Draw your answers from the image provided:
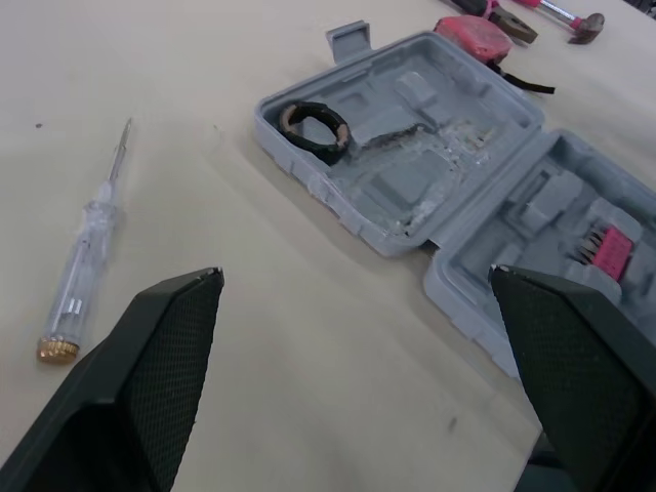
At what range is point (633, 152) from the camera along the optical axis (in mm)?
350

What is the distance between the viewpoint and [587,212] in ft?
0.837

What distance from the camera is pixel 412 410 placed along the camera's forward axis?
172 mm

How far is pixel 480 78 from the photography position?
308mm

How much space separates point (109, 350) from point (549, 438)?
82 mm

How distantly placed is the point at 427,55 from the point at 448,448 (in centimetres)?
29.1

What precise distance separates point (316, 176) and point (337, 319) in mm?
74

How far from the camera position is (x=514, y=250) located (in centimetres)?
22.3

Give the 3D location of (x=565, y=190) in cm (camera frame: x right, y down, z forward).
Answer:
(15.3, -3.8, 25.5)

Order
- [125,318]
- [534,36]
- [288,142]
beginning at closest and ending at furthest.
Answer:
1. [125,318]
2. [288,142]
3. [534,36]

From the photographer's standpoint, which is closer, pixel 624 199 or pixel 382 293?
pixel 382 293

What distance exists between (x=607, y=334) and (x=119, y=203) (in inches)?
7.65

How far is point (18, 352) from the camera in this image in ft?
0.480

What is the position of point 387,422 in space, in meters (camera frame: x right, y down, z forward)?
(0.025, 0.072, 0.167)

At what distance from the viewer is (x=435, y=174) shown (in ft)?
0.822

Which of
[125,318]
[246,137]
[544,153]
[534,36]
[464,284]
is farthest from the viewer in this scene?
[534,36]

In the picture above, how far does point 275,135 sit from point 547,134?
198 millimetres

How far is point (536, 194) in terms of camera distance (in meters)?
0.247

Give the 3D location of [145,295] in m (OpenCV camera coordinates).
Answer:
(-0.035, 0.009, 0.076)

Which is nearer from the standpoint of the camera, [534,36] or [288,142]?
[288,142]

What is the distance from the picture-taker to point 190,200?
20.0cm

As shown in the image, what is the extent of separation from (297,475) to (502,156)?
0.714 ft

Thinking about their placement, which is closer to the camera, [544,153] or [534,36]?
[544,153]
